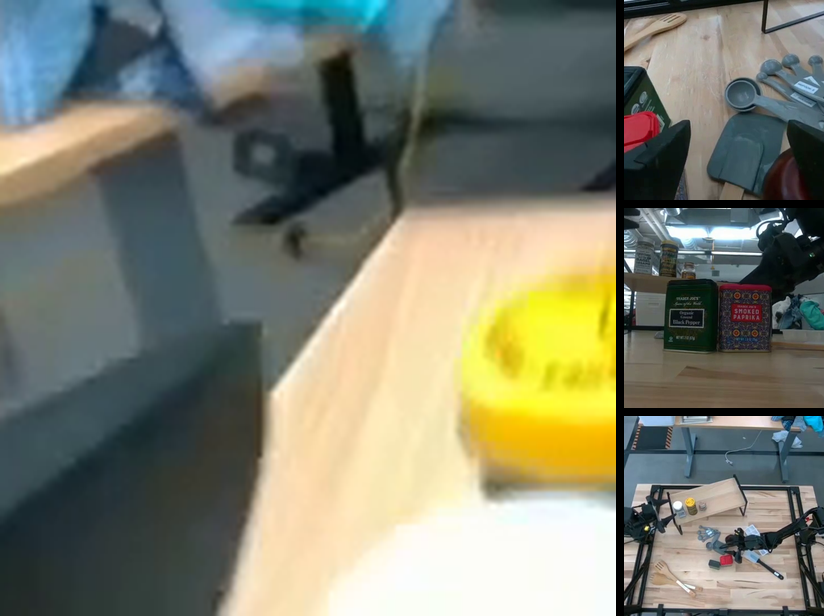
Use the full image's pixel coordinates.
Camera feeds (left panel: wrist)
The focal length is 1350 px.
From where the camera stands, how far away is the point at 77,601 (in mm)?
86

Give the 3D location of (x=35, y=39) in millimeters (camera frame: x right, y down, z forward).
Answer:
(-262, -270, 1407)

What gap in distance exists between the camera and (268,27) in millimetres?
1520

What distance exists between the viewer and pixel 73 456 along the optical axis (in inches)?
3.38

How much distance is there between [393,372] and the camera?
450 mm

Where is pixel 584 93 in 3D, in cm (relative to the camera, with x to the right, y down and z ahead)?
(71.3, -55.0, 339.6)

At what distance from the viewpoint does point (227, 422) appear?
0.342 ft

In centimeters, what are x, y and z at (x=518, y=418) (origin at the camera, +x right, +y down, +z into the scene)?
(3.0, 1.5, 18.8)

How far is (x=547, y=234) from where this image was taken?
1.686ft

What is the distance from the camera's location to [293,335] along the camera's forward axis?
2714 mm

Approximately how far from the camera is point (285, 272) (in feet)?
9.844

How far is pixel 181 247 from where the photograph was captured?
1903 mm
